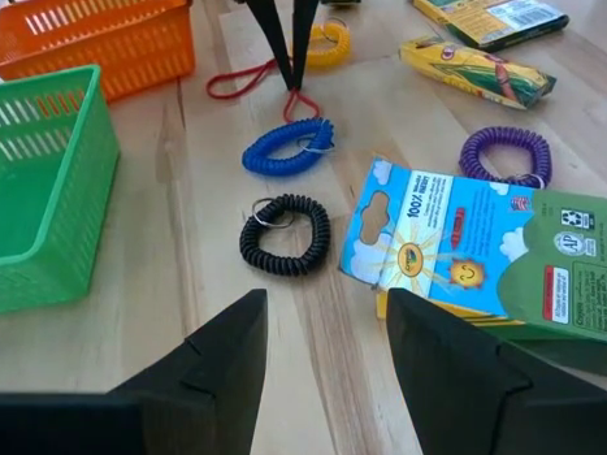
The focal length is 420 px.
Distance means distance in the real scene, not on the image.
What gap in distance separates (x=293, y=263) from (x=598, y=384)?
0.136 metres

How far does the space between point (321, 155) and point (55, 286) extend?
164 mm

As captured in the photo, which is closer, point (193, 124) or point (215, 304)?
point (215, 304)

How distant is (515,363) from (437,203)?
13.7 cm

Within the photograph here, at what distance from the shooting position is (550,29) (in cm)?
31.5

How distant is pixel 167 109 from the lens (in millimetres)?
320

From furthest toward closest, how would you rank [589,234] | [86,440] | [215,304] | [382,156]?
[382,156], [215,304], [589,234], [86,440]

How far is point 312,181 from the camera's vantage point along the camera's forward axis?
0.837 ft

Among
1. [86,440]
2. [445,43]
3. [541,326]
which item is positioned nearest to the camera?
[86,440]

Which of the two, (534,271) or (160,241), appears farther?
(160,241)

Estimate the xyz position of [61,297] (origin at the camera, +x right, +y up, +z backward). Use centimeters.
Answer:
(-12.4, -3.6, -21.0)

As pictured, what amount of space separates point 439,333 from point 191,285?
163 millimetres

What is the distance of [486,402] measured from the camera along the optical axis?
0.064 meters

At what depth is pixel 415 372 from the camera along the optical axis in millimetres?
89

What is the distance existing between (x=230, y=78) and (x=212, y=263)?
0.583ft

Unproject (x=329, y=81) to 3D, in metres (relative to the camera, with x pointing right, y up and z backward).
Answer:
(0.019, 0.110, -0.317)

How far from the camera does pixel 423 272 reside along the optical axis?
17.7cm

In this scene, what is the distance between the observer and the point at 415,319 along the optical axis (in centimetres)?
8.8

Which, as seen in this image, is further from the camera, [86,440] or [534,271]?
[534,271]

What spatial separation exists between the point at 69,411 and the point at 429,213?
180 mm

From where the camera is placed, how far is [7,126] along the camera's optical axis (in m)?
0.277

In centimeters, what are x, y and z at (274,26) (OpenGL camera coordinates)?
(-1.9, 13.5, -28.2)

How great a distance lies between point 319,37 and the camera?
35.3cm
